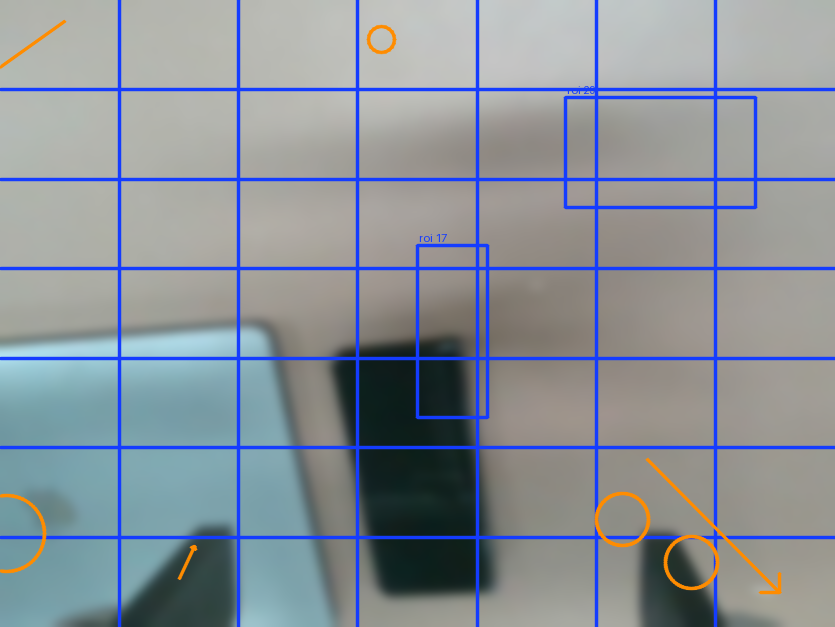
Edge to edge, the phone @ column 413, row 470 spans 2.8 in.
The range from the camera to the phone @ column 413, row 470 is 15.3 in.
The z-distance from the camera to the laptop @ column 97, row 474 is 15.7 in.
